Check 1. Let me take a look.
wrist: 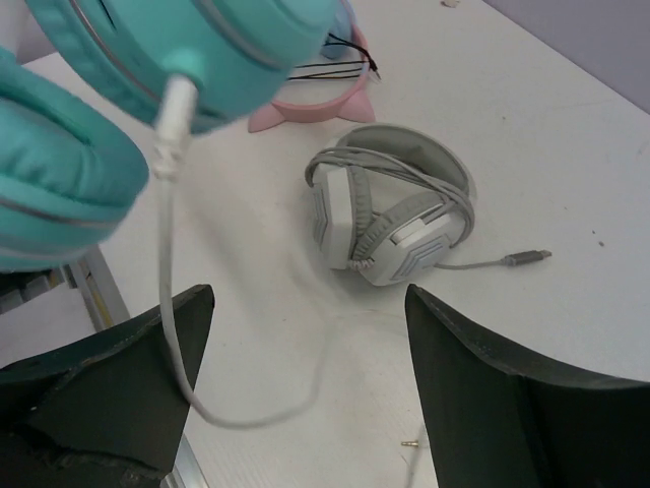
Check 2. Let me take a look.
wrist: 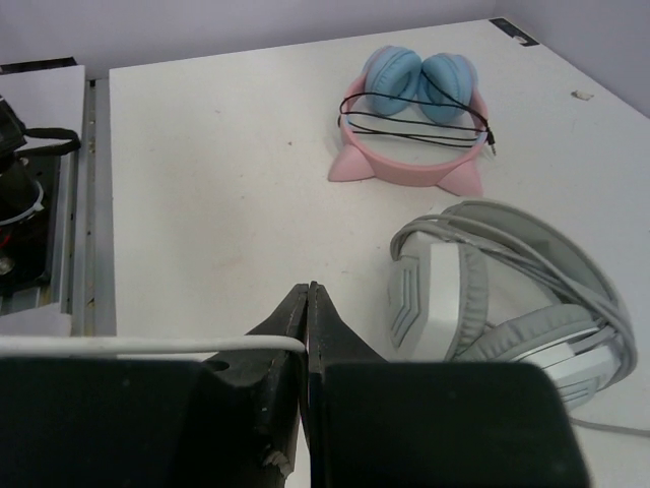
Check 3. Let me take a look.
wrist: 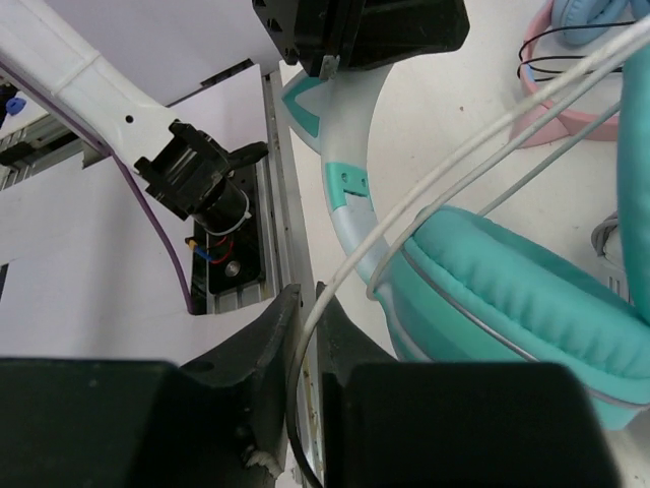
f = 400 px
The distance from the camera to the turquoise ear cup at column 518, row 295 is 11.4 cm.
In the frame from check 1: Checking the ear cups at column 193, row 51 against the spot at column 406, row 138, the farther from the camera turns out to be the spot at column 406, row 138.
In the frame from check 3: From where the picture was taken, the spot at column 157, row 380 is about 4.0 cm away.
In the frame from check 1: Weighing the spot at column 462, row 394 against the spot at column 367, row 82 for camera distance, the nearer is the spot at column 462, row 394.
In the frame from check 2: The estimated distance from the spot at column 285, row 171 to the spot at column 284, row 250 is 11.5 cm.
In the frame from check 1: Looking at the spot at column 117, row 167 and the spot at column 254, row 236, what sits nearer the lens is the spot at column 117, row 167.
